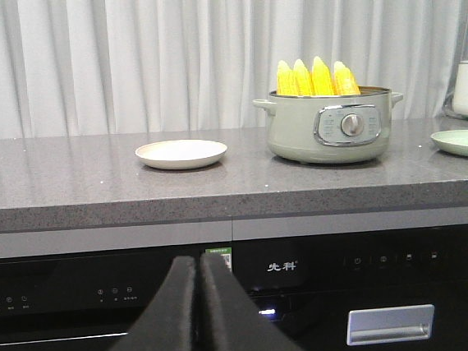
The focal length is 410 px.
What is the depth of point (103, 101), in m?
1.23
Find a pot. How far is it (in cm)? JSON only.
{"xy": [312, 129], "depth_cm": 75.5}
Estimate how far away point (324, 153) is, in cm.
75.9
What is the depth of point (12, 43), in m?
1.19
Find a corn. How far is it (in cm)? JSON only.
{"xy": [346, 85], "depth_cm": 87.6}
